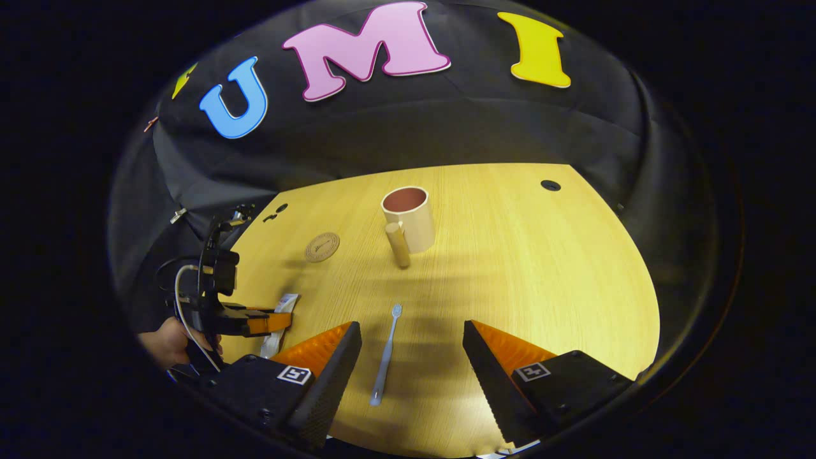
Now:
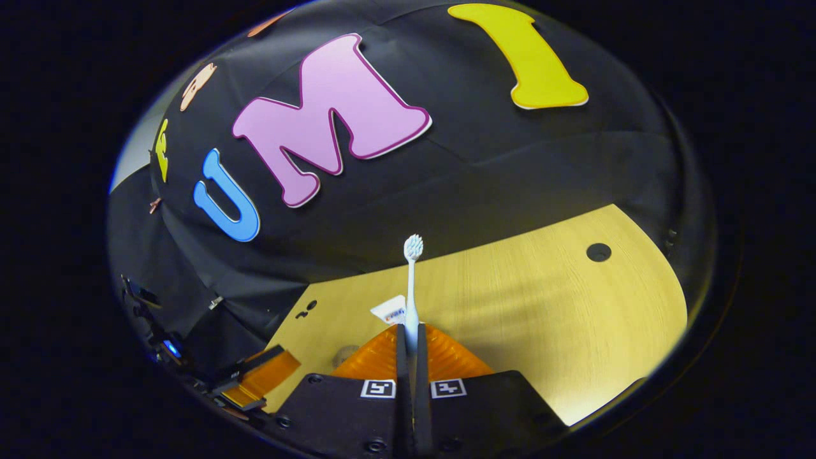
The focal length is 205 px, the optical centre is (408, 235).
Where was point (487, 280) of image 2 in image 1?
[457, 186]
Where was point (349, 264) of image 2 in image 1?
[332, 167]
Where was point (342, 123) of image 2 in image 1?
[385, 51]
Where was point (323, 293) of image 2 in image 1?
[295, 197]
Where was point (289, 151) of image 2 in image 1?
[331, 60]
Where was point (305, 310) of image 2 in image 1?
[274, 213]
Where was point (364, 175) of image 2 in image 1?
[385, 86]
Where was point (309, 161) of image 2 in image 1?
[344, 69]
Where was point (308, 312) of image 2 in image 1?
[277, 214]
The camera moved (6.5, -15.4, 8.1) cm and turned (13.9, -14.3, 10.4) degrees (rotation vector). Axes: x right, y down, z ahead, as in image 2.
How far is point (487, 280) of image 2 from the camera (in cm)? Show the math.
Same point in image 1: (457, 186)
Lens distortion: too large to triangulate
Estimated depth ~ 38.1 cm
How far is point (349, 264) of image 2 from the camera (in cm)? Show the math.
Same point in image 1: (332, 167)
Lens distortion: too large to triangulate
Estimated depth ~ 58.1 cm
